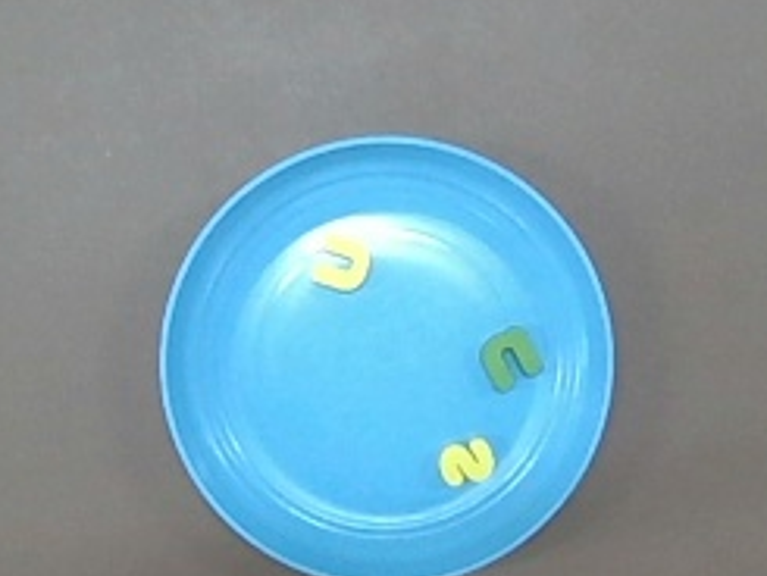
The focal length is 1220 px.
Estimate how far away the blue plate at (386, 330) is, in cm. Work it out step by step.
Physical size ~ 19.8 cm
Opposite edges: (161, 363), (612, 363)
Size in pixels = 612 - 161 = 451 px
Distance from the camera = focal length * physical size / size in pixels = 1220 * 19.8 / 451 = 53.6 cm
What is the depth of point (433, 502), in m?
0.557
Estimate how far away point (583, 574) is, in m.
0.572
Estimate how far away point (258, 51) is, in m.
0.534
